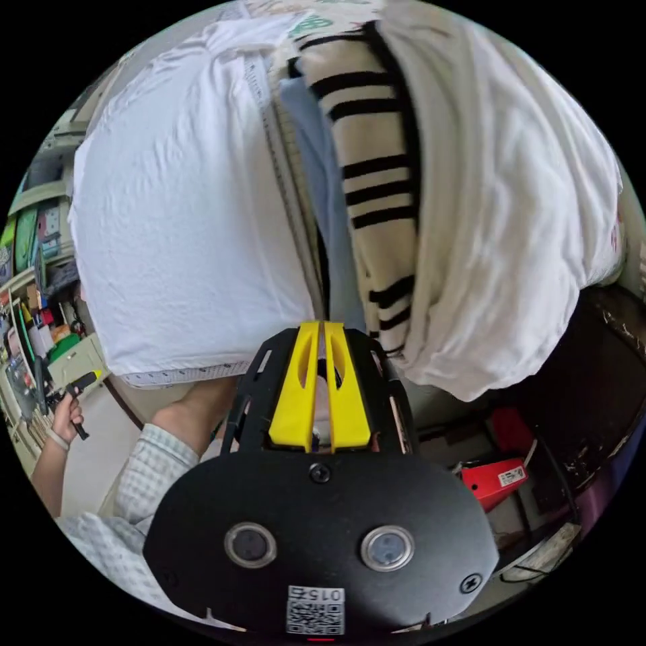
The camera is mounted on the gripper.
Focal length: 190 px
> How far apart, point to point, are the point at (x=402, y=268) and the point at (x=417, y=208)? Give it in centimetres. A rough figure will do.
about 6 cm
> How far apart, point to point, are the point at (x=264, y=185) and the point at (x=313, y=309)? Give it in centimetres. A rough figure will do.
about 17 cm
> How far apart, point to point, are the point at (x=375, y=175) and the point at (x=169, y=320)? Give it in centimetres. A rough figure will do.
about 33 cm
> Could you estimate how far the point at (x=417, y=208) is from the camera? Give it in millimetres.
about 118 mm
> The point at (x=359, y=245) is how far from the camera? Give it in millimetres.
about 152 mm
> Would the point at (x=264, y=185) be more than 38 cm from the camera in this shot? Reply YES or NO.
NO
